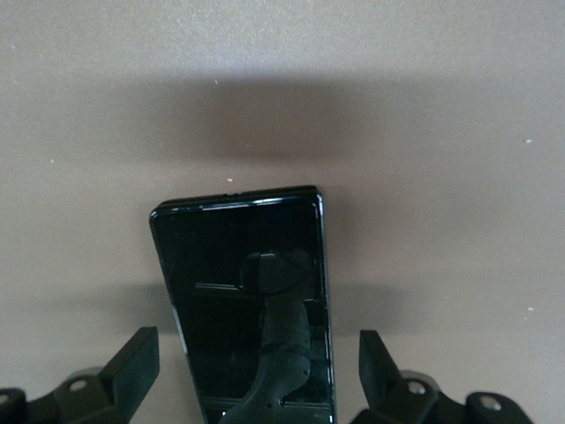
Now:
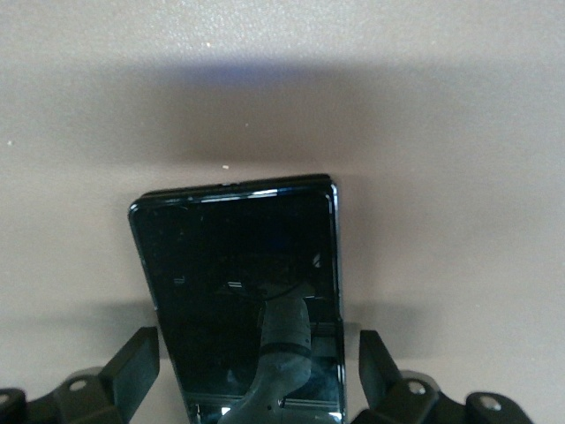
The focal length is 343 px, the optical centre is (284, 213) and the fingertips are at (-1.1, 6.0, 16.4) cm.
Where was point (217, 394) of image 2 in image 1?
[222, 379]
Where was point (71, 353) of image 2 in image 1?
[91, 332]
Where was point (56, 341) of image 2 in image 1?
[78, 321]
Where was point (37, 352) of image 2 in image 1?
[60, 331]
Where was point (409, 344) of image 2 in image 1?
[388, 323]
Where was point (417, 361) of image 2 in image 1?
[395, 339]
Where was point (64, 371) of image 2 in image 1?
[84, 348]
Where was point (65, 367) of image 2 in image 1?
[86, 345]
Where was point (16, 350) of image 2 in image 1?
[41, 328]
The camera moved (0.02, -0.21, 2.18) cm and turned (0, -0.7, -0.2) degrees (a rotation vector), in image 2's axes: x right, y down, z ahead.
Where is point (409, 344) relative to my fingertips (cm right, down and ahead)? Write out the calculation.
In image 1: (388, 323)
Lens distortion: small
With the camera's turn undone = (388, 323) rotated by (0, 0.7, 0.2) degrees = (392, 324)
Parallax in y = 324 − 344 = -20 px
Pixels from centre = 324 − 213 = 111 px
Depth = (focal length × move down − pixels from centre × move ahead) ÷ parallax = (343 × (-0.21) − 111 × 2.18) ÷ (-20) = (-72.03 − 241.98) ÷ (-20) = -314.01 ÷ (-20) = 15.7 cm
Right of the camera = (x − centre x) × depth ÷ focal length = (409 − 284) × 15.7 ÷ 343 = 5.7 cm
Down from the camera = (y − centre y) × depth ÷ focal length = (344 − 213) × 15.7 ÷ 343 = 6.0 cm
From the fingertips = (right, down, depth) − fingertips = (5.7, 6.0, 15.7) − (-1.1, 6.0, 16.4) = (6.8, 0.0, -0.7) cm
Would the fingertips close on that exact spot? no
